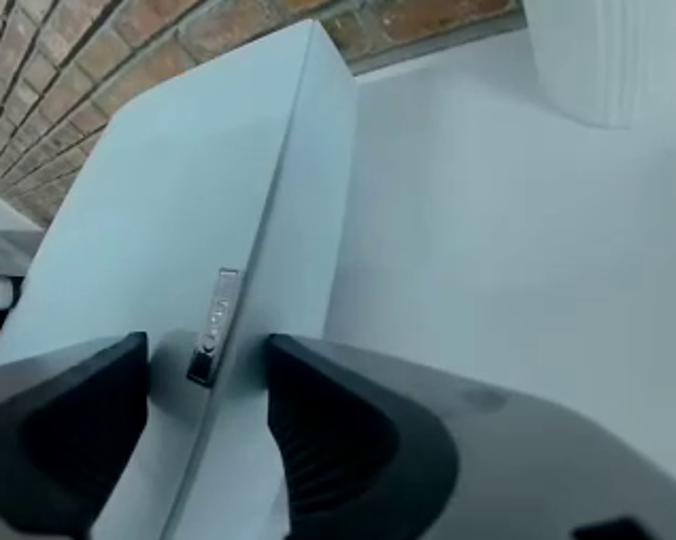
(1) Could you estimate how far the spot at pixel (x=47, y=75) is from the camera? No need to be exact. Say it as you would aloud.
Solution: Thirty centimetres
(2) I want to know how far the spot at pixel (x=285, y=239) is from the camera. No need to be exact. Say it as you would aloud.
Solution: Thirteen centimetres
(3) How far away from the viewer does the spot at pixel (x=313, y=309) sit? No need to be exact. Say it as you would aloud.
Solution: Fourteen centimetres
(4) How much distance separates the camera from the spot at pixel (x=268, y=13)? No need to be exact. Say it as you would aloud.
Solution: Twenty-two centimetres
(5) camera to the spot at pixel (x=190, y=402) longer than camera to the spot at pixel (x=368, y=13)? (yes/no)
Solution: No
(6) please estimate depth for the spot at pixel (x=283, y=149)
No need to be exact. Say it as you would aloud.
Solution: Twelve centimetres
